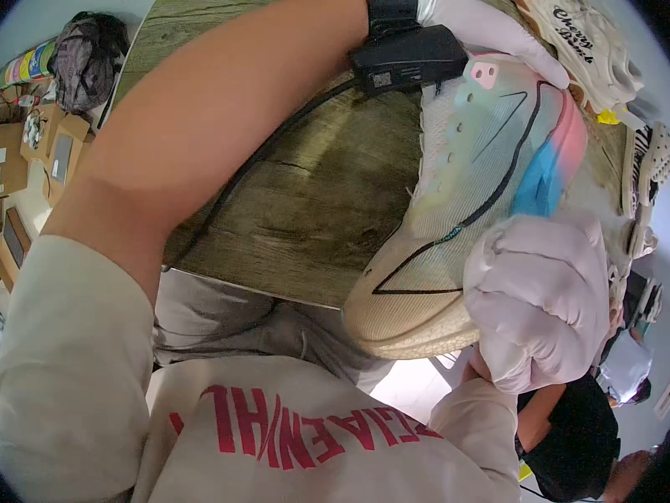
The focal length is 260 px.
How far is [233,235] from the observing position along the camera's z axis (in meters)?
0.202

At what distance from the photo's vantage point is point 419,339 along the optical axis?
0.129 metres

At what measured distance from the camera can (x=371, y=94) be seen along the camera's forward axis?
0.176m

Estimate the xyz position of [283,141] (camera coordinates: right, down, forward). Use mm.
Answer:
(-39, -84, 181)

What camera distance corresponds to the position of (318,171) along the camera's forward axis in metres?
0.194

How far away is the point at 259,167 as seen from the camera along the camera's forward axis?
0.186 metres

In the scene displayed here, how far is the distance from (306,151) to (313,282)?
112 millimetres

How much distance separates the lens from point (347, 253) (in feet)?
0.730

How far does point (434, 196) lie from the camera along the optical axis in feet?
0.427

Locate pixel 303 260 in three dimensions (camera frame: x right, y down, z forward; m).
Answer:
(-0.027, 0.008, 0.220)

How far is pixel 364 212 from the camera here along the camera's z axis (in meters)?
0.211

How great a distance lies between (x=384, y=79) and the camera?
0.171m

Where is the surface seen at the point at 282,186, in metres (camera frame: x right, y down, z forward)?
(-0.040, -0.051, 0.194)
